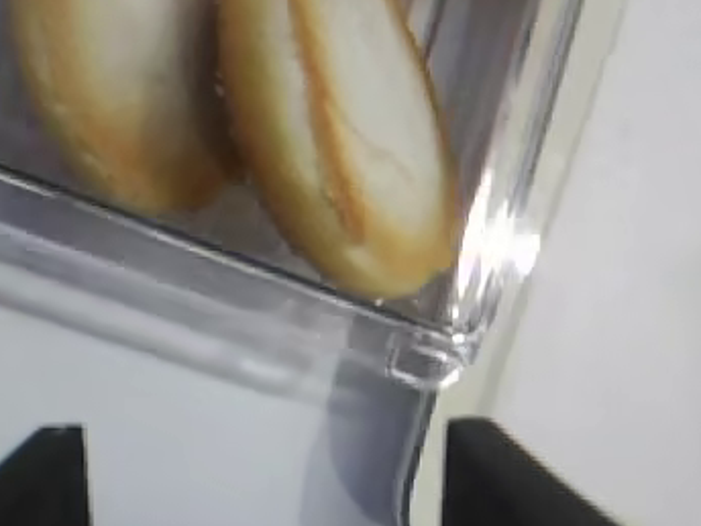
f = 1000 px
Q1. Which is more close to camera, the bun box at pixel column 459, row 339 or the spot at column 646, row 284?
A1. the bun box at pixel column 459, row 339

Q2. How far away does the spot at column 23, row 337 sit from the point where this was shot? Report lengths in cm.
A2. 25.2 cm

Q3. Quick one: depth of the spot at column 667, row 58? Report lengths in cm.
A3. 33.1 cm

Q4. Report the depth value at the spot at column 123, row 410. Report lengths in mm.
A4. 260 mm

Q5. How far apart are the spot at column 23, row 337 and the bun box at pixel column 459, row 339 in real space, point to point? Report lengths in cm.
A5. 11.1 cm

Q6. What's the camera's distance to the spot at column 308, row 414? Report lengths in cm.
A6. 27.9 cm

